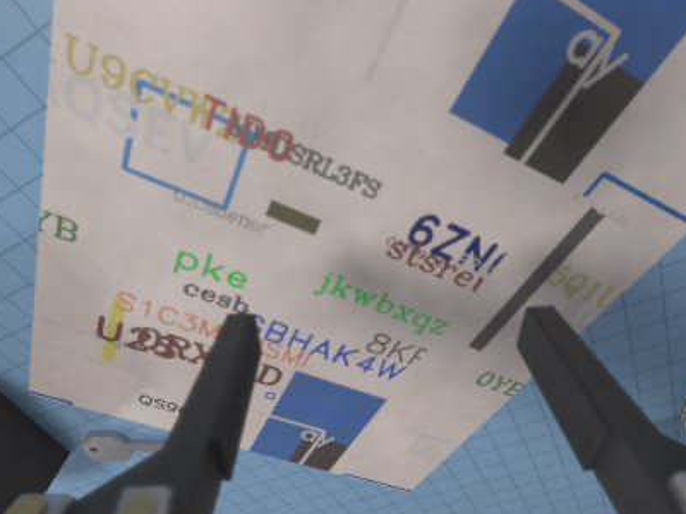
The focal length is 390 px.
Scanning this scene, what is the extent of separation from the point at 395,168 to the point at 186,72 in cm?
6.8

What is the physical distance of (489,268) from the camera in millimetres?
148

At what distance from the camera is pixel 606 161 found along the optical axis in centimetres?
12.6

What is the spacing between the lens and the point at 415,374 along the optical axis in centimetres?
18.0

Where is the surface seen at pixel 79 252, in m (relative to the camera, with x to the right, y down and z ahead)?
(-0.097, -0.002, 0.147)

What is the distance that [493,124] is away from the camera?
0.394 ft

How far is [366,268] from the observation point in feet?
0.489

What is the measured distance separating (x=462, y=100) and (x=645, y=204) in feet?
0.251

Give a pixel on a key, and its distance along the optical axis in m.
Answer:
[117, 446], 0.206 m

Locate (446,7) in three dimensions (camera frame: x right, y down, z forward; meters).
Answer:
(0.028, -0.066, 0.104)

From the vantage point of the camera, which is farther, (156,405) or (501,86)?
(156,405)

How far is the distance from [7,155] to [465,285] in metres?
0.163

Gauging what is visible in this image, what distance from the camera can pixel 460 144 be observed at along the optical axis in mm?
124

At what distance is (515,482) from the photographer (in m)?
0.229

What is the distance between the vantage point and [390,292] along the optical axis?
155 mm

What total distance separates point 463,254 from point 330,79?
0.252ft
